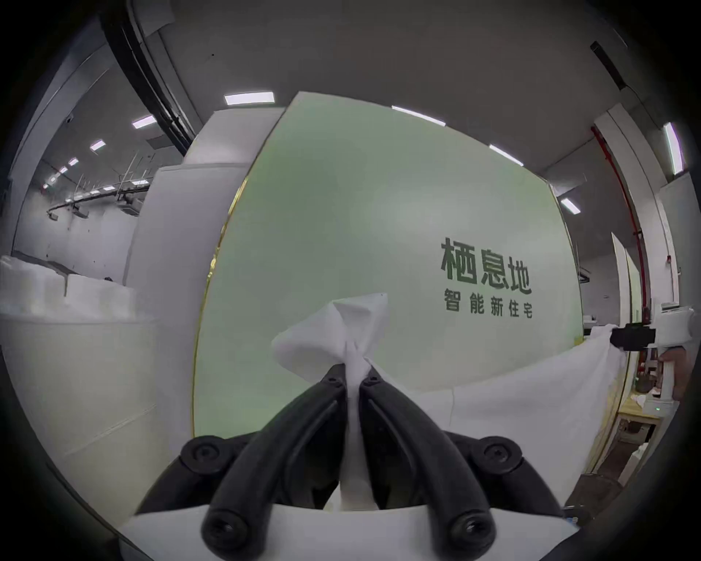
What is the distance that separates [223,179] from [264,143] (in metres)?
0.128

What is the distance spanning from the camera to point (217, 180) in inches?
11.50

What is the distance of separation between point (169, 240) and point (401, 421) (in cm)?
36.2

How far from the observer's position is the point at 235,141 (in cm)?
32.0

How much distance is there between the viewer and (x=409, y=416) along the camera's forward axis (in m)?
0.061

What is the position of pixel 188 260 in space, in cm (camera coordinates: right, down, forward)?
(-24.4, -3.1, 25.0)

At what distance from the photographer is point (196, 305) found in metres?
0.247

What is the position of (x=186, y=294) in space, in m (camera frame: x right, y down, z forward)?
(-0.238, 0.018, 0.240)

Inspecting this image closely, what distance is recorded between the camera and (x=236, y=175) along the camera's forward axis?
0.313 metres

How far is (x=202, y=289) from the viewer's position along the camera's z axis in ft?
0.838

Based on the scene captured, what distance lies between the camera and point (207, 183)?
0.282 metres

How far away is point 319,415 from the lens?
0.214ft

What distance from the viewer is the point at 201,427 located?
0.198 m

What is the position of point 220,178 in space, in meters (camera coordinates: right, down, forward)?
(-0.234, -0.185, 0.296)
